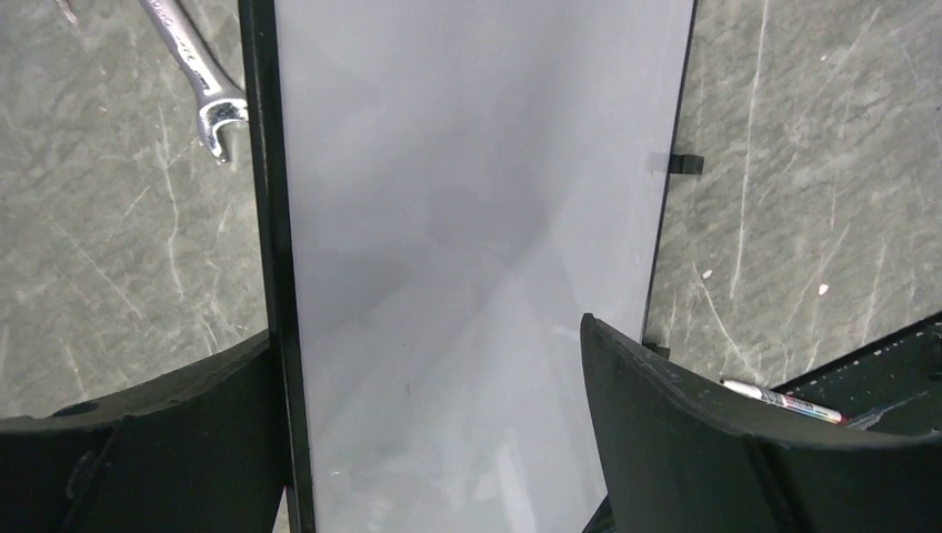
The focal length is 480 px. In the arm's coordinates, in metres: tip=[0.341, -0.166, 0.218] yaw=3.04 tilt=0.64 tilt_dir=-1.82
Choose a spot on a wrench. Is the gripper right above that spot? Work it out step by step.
Wrench: at (220, 97)
Where the gripper would land: (445, 302)
Offset right in the picture ≈ -0.136 m
Offset up in the picture ≈ 0.083 m
Picture right, in the arm's axes = (cos(yaw), sin(yaw)) = (cos(3.04), sin(3.04)) = (-0.995, 0.101)
Picture up, in the arm's axes = (-sin(yaw), cos(yaw)) = (-0.101, -0.995)
Move = offset right · picture right + offset up · picture up = -0.136 · (-0.995, 0.101) + 0.083 · (-0.101, -0.995) = (0.127, -0.096) m
Goal = tip + move = (0.341, -0.166) + (0.127, -0.096) = (0.468, -0.262) m
Distance to move = √(0.127² + (-0.096)²) = 0.159 m
Lined up (within 0.02 m)? 0.159 ≥ 0.02, so no
